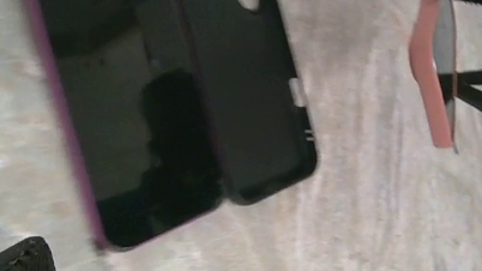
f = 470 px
Nudging the dark phone at [116, 85] so it sits further from the image's vertical centre line means moving it which way, left or right? Return JSON. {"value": "left"}
Using clock directions with 12 straight ahead, is the pink-cased phone at [439, 49] nearer 3 o'clock or 9 o'clock for someone in front of the camera facing it? Return JSON. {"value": "9 o'clock"}
Which of the image's two halves, left or right, should you print if you want the pink-cased phone at [439, 49] in the print? Return JSON. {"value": "right"}
If a perception system reported the dark phone at [116, 85]'s side relative to the gripper in the camera view without error, which side would it report, left or right? Return JSON. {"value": "left"}
